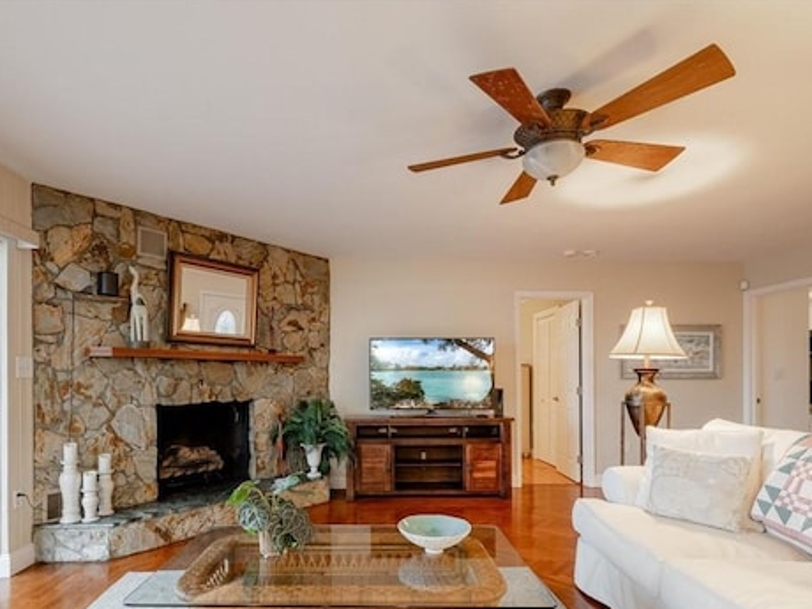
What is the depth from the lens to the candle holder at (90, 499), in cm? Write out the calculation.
Opposite edges: (90, 470), (90, 522)
Real span across the line of sight ≈ 31.9 cm
Span in the image = 522 − 470 = 52 px
Focal length ≈ 500 px
Distance from the camera = focal length × real span ÷ span in the image = 500 × 31.9 ÷ 52 = 306.7 cm
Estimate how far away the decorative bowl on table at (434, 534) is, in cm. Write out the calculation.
Opposite edges: (396, 527), (472, 527)
Real span across the line of sight ≈ 31.4 cm
Span in the image = 472 − 396 = 76 px
Distance from the camera = focal length × real span ÷ span in the image = 500 × 31.4 ÷ 76 = 206.6 cm
